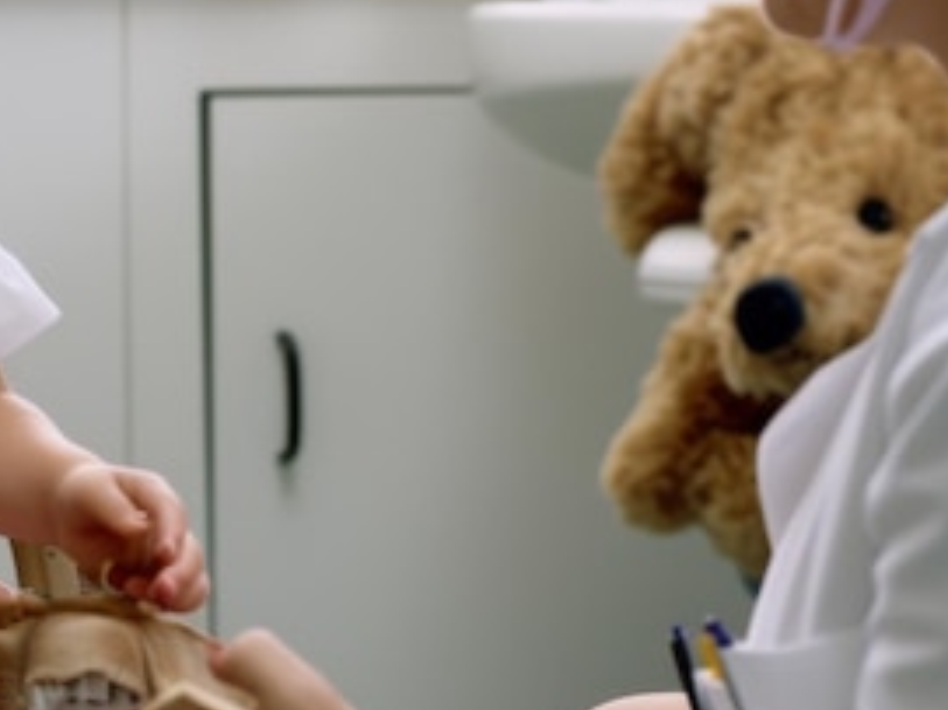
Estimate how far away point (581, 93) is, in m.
2.143
